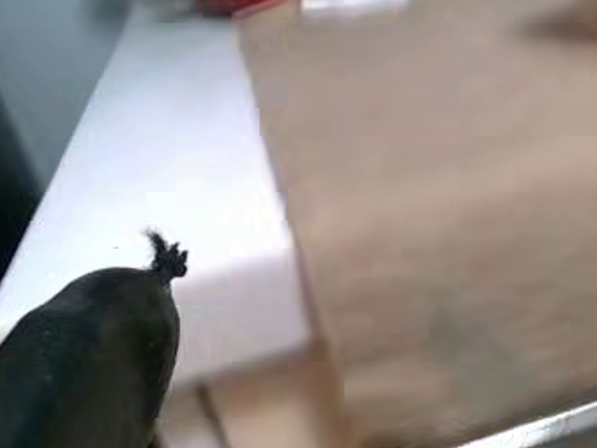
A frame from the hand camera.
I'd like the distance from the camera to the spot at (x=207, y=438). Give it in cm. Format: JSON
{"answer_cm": 23.5}
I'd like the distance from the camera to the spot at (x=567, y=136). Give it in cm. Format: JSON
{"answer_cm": 21.7}
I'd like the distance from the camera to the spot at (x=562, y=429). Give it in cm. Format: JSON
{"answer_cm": 22.6}
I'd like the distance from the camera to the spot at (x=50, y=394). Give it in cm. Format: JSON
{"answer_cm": 6.7}
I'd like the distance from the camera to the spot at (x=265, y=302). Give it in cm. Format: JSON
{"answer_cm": 20.5}
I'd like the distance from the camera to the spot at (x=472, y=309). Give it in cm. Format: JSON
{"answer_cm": 20.5}
